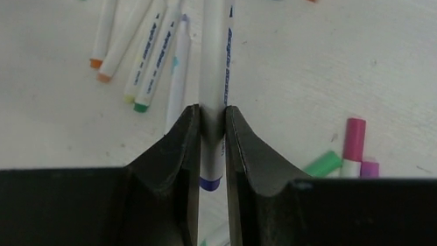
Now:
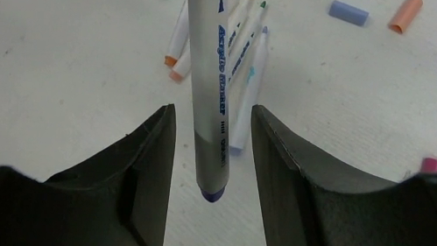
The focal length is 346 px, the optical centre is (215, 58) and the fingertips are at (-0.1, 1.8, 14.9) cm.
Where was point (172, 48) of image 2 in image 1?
[96, 49]
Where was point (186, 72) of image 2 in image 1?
[112, 71]
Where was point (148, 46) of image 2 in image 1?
[72, 52]
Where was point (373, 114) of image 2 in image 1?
[297, 84]
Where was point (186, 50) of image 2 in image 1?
[111, 48]
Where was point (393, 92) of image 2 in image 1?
[313, 60]
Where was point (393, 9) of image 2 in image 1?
out of view
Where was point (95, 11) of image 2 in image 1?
[14, 23]
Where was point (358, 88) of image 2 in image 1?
[280, 62]
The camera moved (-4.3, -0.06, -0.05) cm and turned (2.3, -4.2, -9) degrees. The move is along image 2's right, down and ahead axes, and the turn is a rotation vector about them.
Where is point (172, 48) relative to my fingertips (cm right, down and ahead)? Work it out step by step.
Same point in image 1: (96, 49)
Lens distortion: small
Corrected for the turn = (96, 49) rotated by (-2.3, 4.2, 9) degrees = (125, 47)
Disparity in x = 125 - 172 = -47 px
Pixels from centre = 125 - 215 = -90 px
Depth = (focal length * move right - pixels from centre * move ahead) / disparity = (346 * (-4.3) - (-90) * (-0.05)) / (-47) = (-1487.8 - 4.5) / (-47) = -1492.3 / (-47) = 31.8 cm
Right of the camera = (x - centre x) * depth / focal length = (172 - 215) * 31.8 / 346 = -4.0 cm
Down from the camera = (y - centre y) * depth / focal length = (48 - 58) * 31.8 / 346 = -0.9 cm
Offset = (right, down, depth) - fingertips = (-4.0, -0.9, 31.8) - (-0.1, 1.8, 14.9) = (-3.9, -2.7, 16.9) cm
Would the fingertips close on that exact spot? no
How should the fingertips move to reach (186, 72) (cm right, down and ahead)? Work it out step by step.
Same point in image 1: (112, 71)
Lens distortion: small
Corrected for the turn = (112, 71) rotated by (-2.3, 4.2, 9) degrees = (137, 70)
Disparity in x = 137 - 186 = -49 px
Pixels from centre = 137 - 215 = -78 px
Depth = (focal length * move right - pixels from centre * move ahead) / disparity = (346 * (-4.3) - (-78) * (-0.05)) / (-49) = (-1487.8 - 3.9) / (-49) = -1491.7 / (-49) = 30.4 cm
Right of the camera = (x - centre x) * depth / focal length = (186 - 215) * 30.4 / 346 = -2.5 cm
Down from the camera = (y - centre y) * depth / focal length = (72 - 58) * 30.4 / 346 = 1.2 cm
Offset = (right, down, depth) - fingertips = (-2.5, 1.2, 30.4) - (-0.1, 1.8, 14.9) = (-2.4, -0.6, 15.5) cm
Would the fingertips close on that exact spot? no
